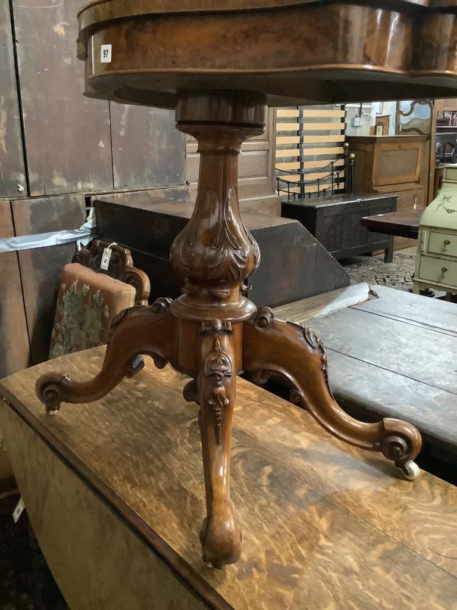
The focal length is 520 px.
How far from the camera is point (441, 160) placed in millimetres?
5914

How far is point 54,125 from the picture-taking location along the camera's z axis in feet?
5.92

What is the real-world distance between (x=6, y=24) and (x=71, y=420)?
4.41ft

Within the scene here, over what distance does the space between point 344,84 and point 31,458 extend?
0.88 metres

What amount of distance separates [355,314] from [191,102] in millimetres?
1053

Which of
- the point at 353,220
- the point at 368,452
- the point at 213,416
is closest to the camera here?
the point at 213,416

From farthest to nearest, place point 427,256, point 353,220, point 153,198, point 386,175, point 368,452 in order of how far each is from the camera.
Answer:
point 386,175, point 353,220, point 427,256, point 153,198, point 368,452

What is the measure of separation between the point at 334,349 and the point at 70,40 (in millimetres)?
1377

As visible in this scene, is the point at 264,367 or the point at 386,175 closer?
the point at 264,367

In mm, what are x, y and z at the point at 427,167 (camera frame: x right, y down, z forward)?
(2046, -1416, 5320)

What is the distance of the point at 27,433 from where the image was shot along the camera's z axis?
3.35 feet

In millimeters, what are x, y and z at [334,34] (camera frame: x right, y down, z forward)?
(101, -259, 495)

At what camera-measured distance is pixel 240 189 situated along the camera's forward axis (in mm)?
3736

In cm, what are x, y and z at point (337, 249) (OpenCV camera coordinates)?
(86, -44, 412)

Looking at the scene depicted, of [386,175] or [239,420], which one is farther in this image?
[386,175]

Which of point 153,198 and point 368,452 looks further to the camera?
point 153,198

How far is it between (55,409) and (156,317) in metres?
0.32

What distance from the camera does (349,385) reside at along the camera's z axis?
3.79ft

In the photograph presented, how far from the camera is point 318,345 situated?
824mm

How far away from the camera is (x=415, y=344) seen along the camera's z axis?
138 cm

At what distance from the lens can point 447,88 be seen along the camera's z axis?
0.73 meters

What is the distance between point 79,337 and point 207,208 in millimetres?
1034

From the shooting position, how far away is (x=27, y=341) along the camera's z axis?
6.25ft
